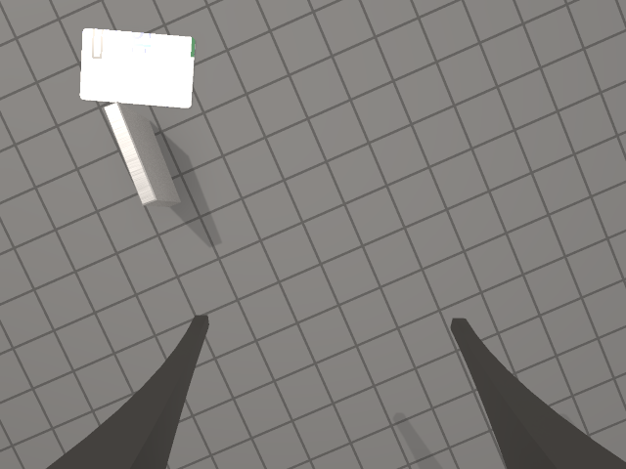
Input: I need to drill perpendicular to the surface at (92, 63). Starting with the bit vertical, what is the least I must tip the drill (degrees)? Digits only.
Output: 0
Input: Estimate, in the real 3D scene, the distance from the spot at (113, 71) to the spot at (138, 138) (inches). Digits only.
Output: 3.0
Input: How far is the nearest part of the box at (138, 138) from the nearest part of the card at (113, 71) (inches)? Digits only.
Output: 0.4
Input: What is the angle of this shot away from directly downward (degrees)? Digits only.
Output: 3
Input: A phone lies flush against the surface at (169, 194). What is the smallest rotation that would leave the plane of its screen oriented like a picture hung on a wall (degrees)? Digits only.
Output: 0
